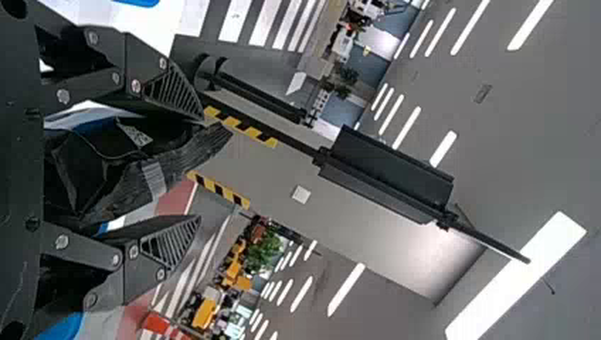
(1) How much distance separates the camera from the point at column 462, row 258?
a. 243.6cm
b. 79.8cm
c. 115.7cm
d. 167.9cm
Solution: a
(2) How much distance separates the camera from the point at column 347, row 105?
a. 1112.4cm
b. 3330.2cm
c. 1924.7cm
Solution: a
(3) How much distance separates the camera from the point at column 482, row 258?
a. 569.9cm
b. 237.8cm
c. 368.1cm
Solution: b
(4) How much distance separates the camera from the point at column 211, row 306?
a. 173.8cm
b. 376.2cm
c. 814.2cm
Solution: c
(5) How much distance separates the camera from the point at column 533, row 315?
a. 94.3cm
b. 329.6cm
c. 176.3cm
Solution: c
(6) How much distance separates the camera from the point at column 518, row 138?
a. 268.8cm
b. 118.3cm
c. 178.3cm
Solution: a
